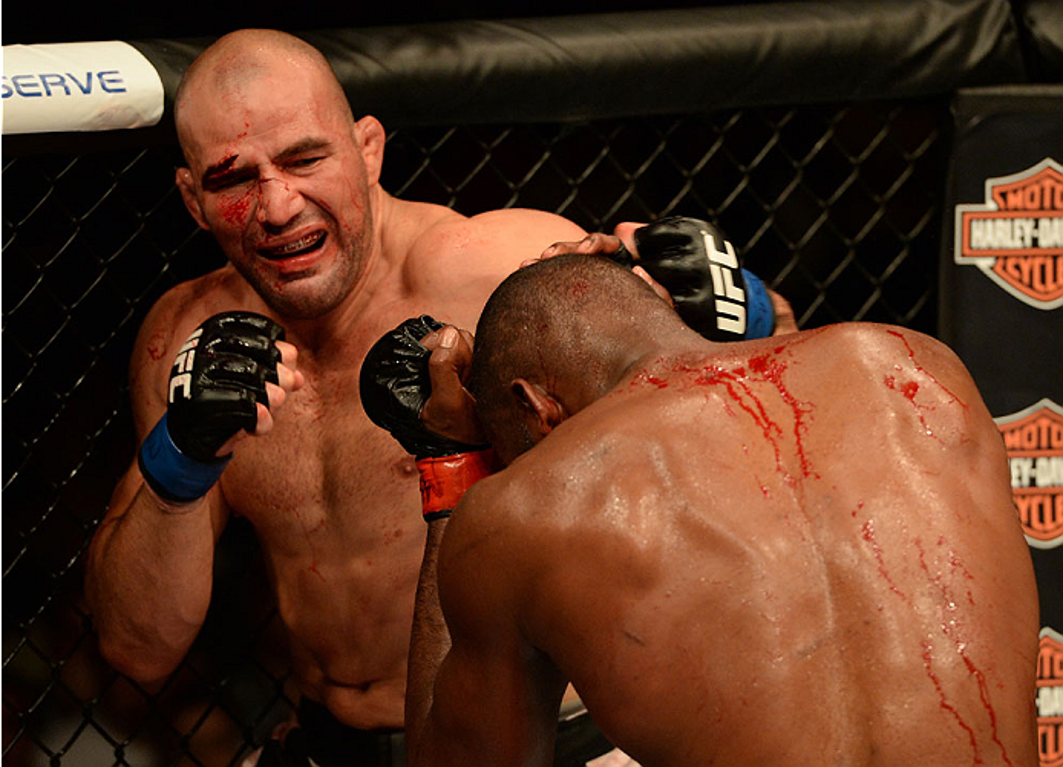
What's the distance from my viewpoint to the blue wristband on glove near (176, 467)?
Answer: ~180 centimetres
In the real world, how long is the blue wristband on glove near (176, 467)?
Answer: ~8 centimetres
